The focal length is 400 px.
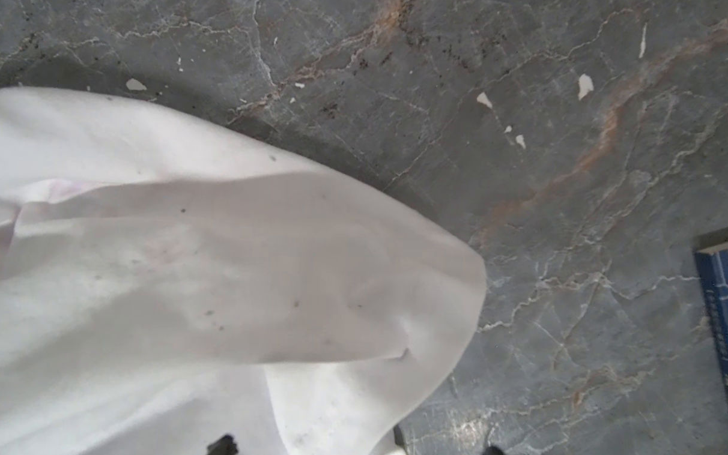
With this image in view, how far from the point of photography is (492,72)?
189 mm

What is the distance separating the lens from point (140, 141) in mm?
170

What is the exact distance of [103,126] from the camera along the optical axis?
166mm

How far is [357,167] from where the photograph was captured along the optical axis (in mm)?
187

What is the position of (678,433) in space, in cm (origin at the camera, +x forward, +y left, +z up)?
(19.0, -15.0, -9.2)

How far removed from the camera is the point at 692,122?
19.1 cm

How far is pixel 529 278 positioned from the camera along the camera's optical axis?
0.189 meters

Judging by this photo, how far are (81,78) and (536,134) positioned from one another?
8.23 inches

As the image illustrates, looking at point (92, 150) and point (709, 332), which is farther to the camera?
point (709, 332)

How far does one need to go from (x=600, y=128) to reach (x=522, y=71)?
0.045 meters

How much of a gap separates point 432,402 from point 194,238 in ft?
0.418

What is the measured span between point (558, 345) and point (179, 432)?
0.579 ft

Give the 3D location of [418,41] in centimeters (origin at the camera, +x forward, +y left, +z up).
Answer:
(18.8, -2.5, 8.0)

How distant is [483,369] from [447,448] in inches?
1.50

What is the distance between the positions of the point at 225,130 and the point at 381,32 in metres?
0.082

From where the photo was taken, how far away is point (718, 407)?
19.1 centimetres

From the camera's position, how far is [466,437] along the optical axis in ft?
0.615

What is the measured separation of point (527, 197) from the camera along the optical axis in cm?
18.9

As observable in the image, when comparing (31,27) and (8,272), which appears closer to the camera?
(8,272)

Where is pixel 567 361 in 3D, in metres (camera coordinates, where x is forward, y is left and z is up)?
(0.189, -0.096, -0.059)
